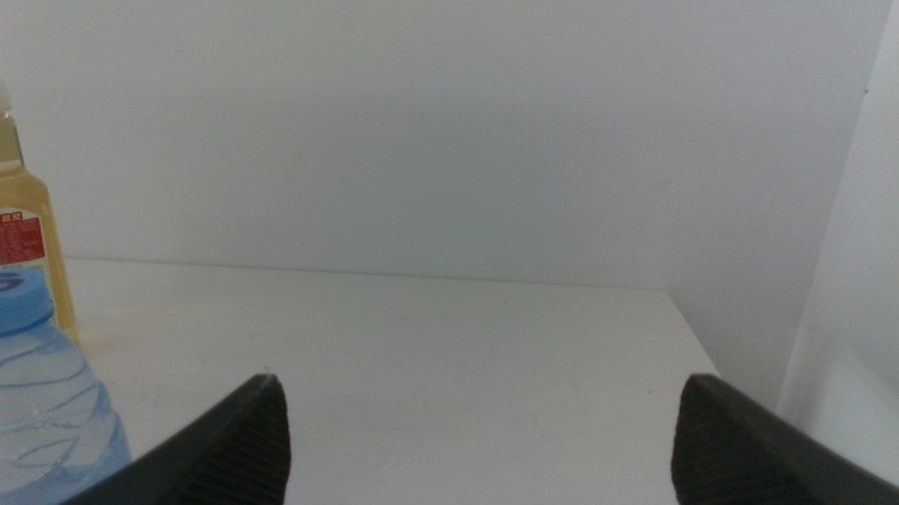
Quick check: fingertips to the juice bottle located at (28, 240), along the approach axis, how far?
Around 11.1 in to go.
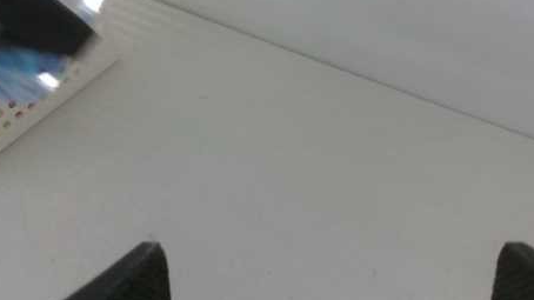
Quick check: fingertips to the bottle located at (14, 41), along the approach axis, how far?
Around 6.8 in to go.
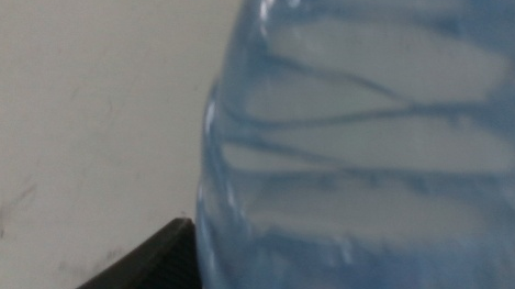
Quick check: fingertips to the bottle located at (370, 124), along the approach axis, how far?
Around 5.0 in to go.
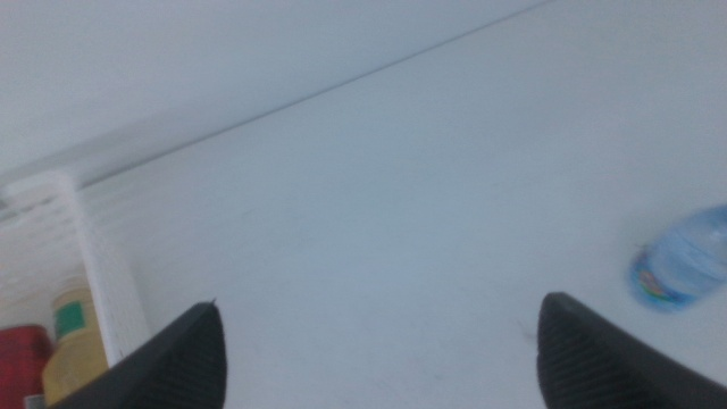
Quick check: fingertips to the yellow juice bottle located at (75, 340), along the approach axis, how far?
Around 10.7 in to go.
